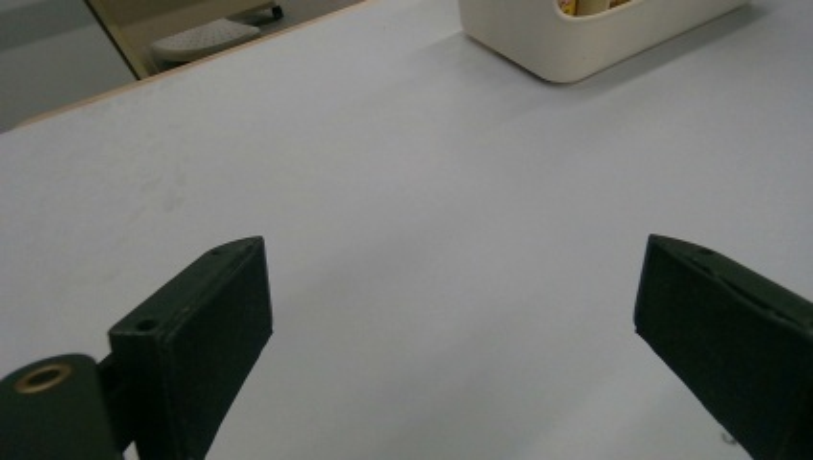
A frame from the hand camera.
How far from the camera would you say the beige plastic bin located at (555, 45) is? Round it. Roughly 27 centimetres.
